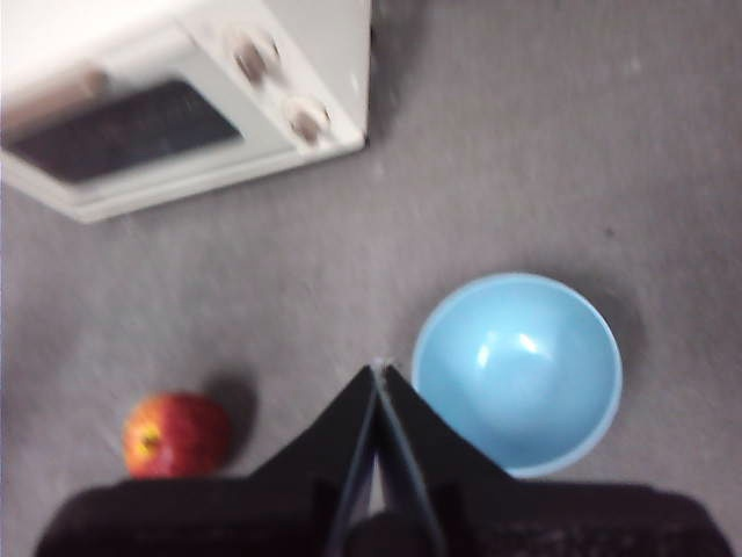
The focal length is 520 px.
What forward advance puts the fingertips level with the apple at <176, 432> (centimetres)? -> Approximately 20 cm.
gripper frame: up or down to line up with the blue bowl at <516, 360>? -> It's down.
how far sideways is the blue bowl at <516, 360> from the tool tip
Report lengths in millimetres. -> Roughly 92 mm right.
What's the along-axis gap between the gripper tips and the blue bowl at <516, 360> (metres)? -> Around 0.19 m to go.
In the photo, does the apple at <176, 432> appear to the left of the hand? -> yes
